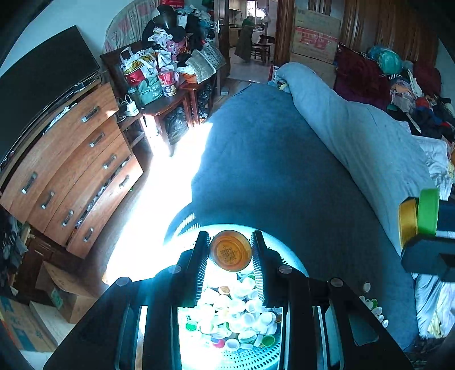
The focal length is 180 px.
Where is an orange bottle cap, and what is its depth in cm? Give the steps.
Location: (231, 250)
Opposite edges: (216, 234), (245, 267)
Size in the image = √((245 − 216)² + (267 − 234)²) = 44 px
Actual size ≈ 2.9 cm
Distance = focal length × actual size ÷ size in the image = 180 × 2.9 ÷ 44 = 11.9 cm
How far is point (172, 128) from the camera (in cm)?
129.2
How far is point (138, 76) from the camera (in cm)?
92.5
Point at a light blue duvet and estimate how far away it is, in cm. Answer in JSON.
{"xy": [355, 134], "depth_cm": 64.2}
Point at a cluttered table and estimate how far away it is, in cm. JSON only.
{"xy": [159, 85], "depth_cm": 108.2}
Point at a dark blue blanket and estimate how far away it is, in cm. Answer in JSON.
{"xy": [270, 171], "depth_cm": 60.6}
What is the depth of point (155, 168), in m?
1.246
